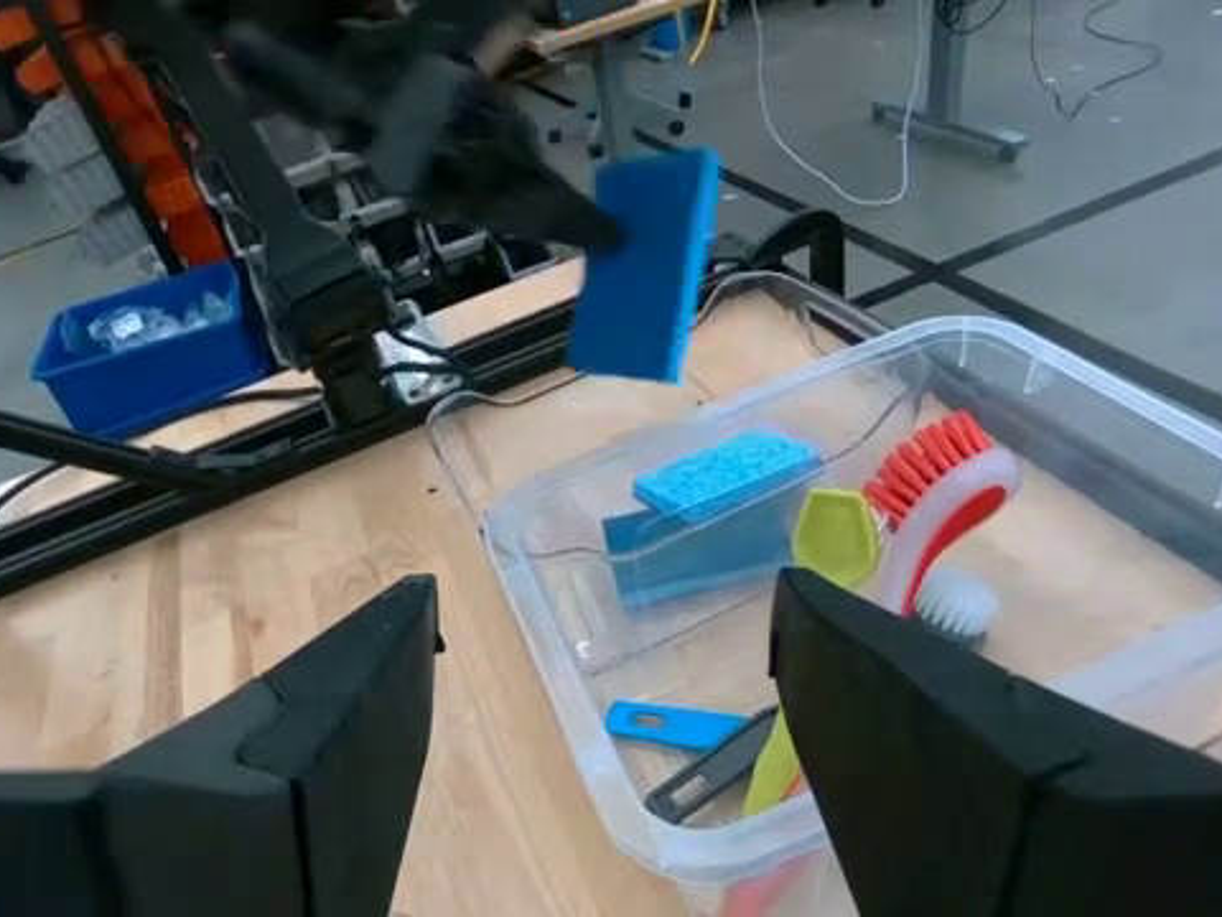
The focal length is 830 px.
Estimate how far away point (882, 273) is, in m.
2.301
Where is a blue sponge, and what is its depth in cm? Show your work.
Pixel: (653, 192)
Edge pixels: (626, 375), (661, 156)
Size in pixels = sqrt((661 - 626)^2 + (375 - 156)^2) = 222 px
Actual size ≈ 10.0 cm
Distance = focal length * actual size / size in pixels = 830 * 10.0 / 222 = 37.4 cm
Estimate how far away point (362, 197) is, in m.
2.177
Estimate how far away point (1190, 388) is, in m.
1.679
